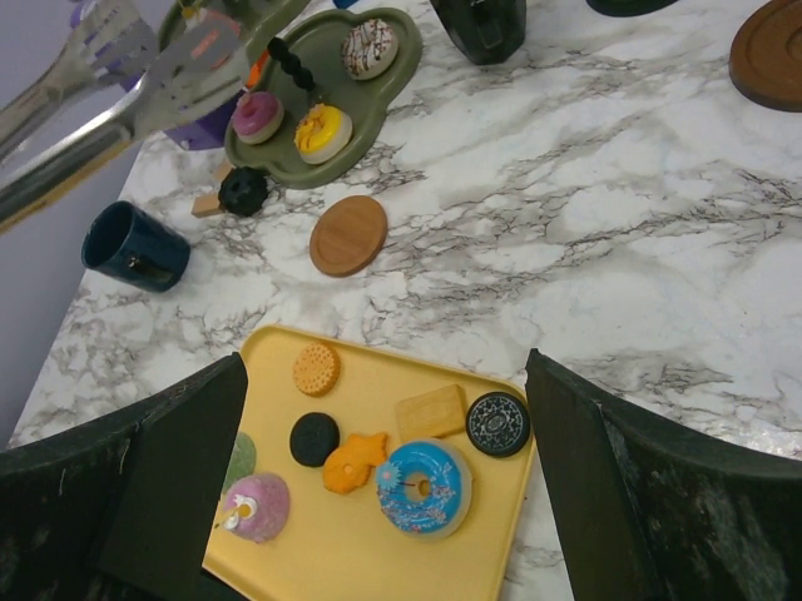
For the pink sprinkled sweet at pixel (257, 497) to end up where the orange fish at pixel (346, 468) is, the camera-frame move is 7.4 cm to the right, 2.8 cm up and 1.1 cm back.
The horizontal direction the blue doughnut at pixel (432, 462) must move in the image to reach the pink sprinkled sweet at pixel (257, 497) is left.
